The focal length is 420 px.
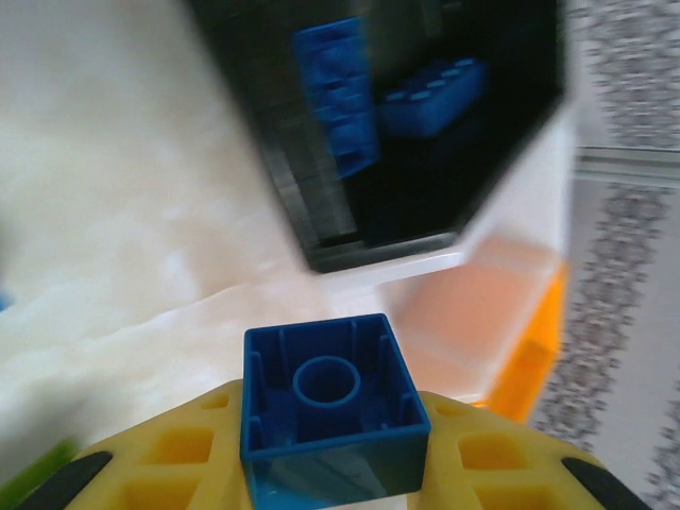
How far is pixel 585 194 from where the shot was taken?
0.61 m

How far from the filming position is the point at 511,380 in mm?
369

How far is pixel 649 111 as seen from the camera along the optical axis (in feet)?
1.49

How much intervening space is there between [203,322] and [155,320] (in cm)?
2.3

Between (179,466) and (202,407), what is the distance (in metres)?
0.02

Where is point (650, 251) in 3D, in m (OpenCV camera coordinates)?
(0.421, -0.010, 0.547)

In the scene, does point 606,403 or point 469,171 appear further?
point 606,403

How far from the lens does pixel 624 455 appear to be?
52.7 cm

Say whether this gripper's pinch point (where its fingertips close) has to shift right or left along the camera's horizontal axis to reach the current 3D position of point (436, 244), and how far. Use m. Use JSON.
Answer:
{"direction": "right", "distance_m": 0.042}

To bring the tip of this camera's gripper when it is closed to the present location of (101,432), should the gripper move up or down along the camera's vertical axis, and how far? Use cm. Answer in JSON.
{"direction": "down", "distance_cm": 3.5}

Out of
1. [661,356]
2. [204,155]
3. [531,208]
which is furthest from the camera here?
[661,356]

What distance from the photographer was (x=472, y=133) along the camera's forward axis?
0.22 meters

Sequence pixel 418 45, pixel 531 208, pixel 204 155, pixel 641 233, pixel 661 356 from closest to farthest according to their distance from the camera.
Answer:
1. pixel 204 155
2. pixel 418 45
3. pixel 531 208
4. pixel 661 356
5. pixel 641 233

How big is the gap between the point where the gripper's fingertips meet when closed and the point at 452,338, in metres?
0.20

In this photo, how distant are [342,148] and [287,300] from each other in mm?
84

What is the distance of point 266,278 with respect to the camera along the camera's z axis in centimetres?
20.8

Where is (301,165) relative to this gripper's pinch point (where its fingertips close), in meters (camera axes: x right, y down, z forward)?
(-0.013, -0.069, 0.063)

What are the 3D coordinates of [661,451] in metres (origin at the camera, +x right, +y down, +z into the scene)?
(0.402, 0.235, 0.506)

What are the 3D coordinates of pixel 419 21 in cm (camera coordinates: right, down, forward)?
(5.1, -13.9, 24.4)

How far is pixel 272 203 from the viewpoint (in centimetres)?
19.9

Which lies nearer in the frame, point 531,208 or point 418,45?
point 418,45

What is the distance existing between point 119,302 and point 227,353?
0.198 ft

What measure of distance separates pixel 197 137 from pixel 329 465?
0.444 ft

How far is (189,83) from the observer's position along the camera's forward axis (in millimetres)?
157

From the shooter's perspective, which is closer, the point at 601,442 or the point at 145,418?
the point at 145,418

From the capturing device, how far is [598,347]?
56.4cm

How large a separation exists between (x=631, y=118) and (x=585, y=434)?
0.41 m
